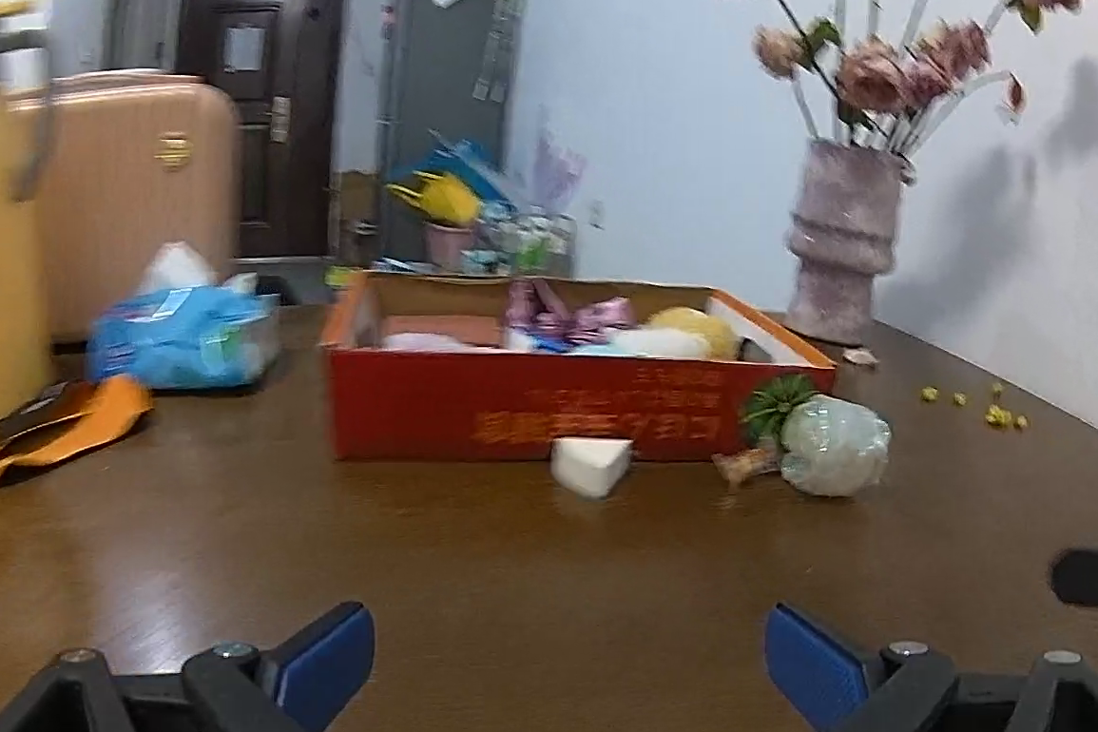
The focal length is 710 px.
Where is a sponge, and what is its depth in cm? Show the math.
Location: (588, 465)
Endpoints: (590, 497), (592, 438)
Size in pixels = √((592 - 590)² + (497 - 438)²) = 59 px
Physical size ≈ 3.5 cm
Distance from the camera = focal length · physical size / size in pixels = 710 · 3.5 / 59 = 42.1 cm
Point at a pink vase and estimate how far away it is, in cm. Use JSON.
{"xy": [842, 233], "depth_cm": 73.9}
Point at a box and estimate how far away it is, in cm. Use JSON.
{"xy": [398, 405], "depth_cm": 39.6}
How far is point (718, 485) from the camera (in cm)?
42.7
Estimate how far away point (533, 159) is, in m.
2.617
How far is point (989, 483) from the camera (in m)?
0.475
